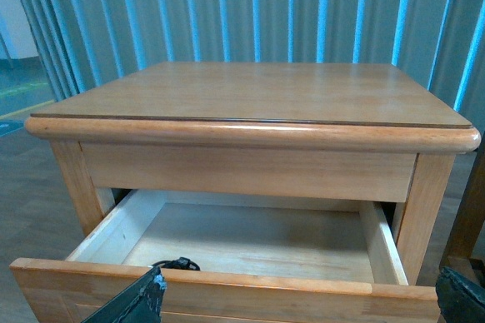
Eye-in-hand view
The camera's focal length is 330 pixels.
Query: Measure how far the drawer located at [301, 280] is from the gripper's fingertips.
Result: Something like 6.9 inches.
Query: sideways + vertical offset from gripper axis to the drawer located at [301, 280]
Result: It's 0.8 inches right and 4.8 inches down in the gripper's frame.
